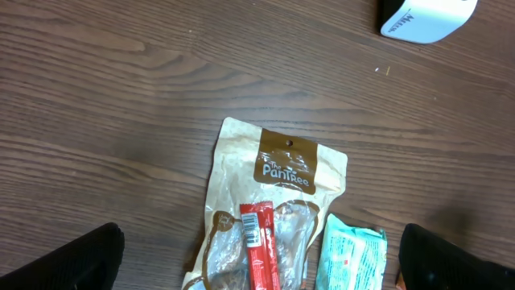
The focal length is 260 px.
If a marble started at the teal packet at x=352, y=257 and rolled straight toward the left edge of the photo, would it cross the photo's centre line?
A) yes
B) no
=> A) yes
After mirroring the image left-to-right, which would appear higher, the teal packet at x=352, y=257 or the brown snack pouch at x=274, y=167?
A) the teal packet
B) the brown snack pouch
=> B) the brown snack pouch
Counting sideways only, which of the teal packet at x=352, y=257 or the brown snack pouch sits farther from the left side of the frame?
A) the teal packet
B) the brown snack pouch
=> A) the teal packet
